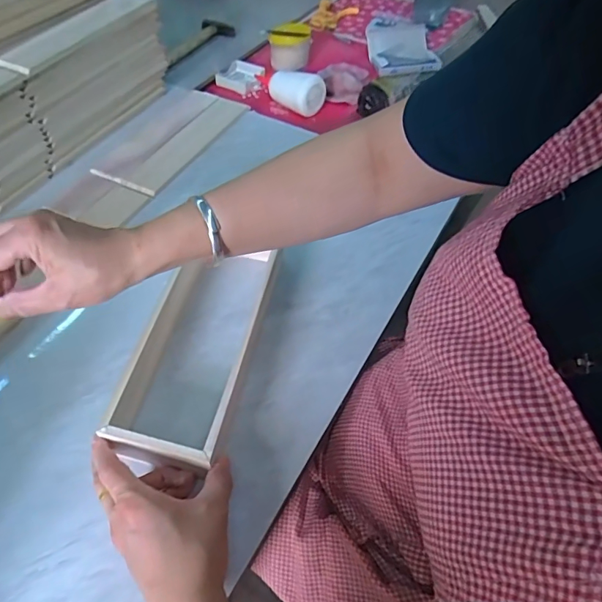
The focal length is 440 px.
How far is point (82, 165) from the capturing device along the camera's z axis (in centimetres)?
65.9

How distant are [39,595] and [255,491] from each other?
0.185 m

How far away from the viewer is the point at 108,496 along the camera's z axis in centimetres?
31.9

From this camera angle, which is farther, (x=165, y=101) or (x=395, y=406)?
(x=165, y=101)

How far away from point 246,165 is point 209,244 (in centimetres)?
39.5

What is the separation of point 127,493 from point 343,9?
117.0 cm

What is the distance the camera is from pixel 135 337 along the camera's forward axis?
469 millimetres

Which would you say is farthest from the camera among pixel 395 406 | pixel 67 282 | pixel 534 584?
pixel 395 406

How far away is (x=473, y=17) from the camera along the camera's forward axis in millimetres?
1077

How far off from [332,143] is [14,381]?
1.257ft

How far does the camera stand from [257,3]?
3.539ft

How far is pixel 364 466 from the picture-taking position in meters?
0.418

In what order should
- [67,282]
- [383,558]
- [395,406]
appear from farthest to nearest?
[395,406] > [383,558] > [67,282]

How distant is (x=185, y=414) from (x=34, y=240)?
207 mm

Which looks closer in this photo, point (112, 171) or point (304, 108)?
point (112, 171)

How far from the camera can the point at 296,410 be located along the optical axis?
437mm

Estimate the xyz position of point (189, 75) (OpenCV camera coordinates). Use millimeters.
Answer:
(-215, -430, 848)

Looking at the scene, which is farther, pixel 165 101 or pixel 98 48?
pixel 165 101

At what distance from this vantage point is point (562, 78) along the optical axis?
225mm

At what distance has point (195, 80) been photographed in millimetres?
839

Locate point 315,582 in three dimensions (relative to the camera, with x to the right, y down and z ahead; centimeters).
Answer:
(1.2, 25.9, 40.1)

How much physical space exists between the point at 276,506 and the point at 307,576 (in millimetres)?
86

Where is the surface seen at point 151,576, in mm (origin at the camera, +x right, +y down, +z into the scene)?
(-100, 185, 283)
